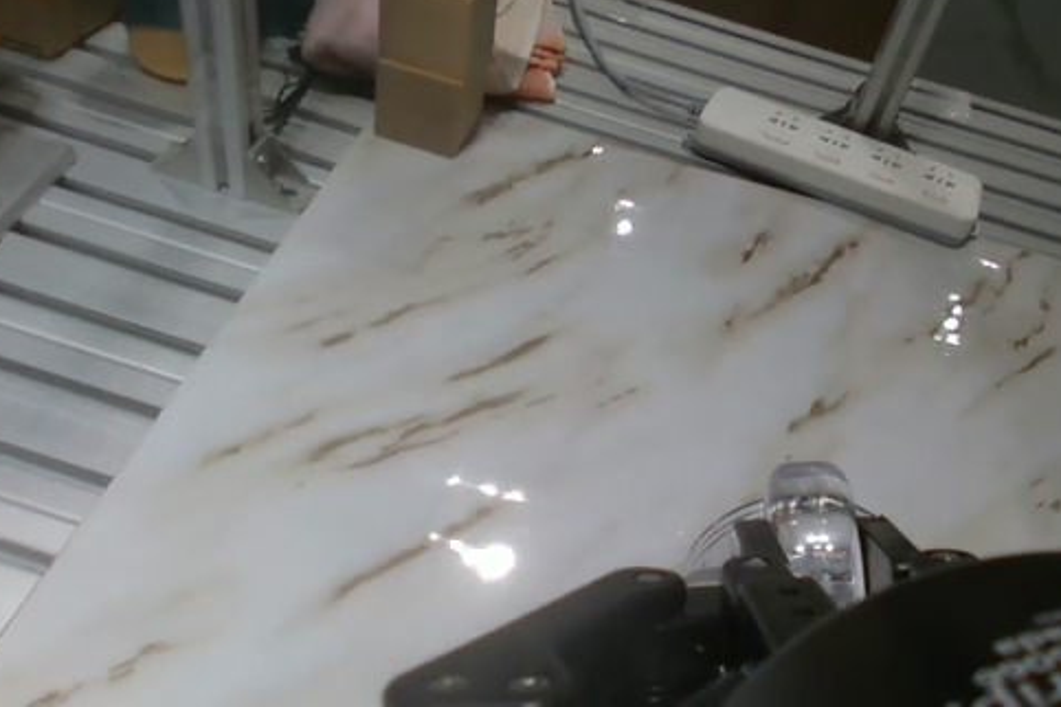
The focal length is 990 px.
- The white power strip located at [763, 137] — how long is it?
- 8.6 inches
